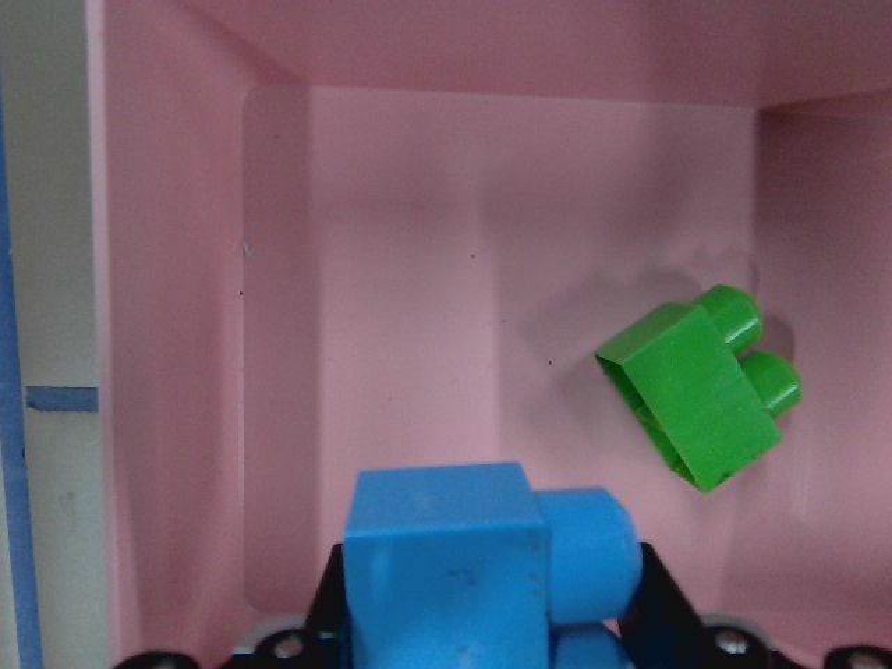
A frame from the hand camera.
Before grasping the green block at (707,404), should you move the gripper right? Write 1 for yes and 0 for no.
1

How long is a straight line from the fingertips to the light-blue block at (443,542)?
1.6 inches

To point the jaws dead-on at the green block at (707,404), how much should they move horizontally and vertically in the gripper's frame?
right: 3.3 inches, up: 0.9 inches

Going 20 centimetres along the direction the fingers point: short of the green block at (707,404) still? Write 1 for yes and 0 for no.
0

